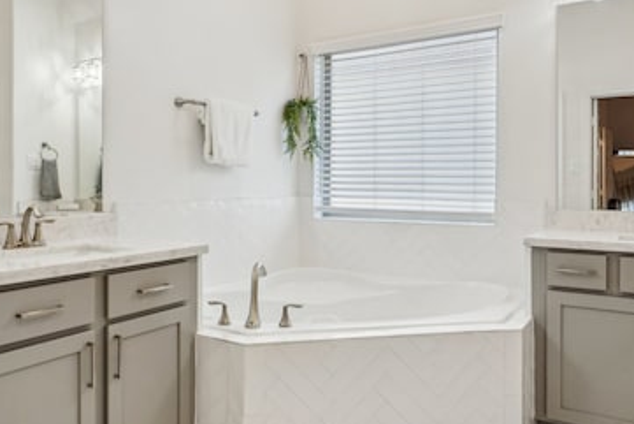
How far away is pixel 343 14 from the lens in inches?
140

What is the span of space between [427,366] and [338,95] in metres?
1.97

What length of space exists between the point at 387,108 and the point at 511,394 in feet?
6.07

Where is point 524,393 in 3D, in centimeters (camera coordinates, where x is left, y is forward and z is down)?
(-81, 231, 71)

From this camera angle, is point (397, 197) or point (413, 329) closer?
point (413, 329)

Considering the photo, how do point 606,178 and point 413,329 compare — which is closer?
point 413,329

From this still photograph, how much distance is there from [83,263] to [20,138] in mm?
716

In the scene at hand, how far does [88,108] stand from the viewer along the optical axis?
7.55 feet

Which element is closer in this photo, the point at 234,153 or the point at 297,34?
the point at 234,153

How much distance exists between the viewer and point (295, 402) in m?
2.10

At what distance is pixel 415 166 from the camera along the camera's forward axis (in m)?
3.43

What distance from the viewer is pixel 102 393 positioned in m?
1.77

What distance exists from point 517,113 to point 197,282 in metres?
1.97

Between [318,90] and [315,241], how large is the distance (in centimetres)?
98

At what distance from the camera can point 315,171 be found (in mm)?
3713

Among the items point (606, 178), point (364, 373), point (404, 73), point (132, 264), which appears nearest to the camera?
point (132, 264)

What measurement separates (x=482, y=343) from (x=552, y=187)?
1149 mm

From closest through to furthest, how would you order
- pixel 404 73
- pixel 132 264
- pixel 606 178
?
pixel 132 264 → pixel 606 178 → pixel 404 73

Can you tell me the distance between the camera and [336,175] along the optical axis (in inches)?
145

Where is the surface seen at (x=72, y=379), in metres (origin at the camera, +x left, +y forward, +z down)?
(0.73, 1.67, 0.50)

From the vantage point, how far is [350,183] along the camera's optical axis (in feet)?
11.9

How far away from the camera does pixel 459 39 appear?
3.27 metres

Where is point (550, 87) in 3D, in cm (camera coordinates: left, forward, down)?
(-120, 301, -65)
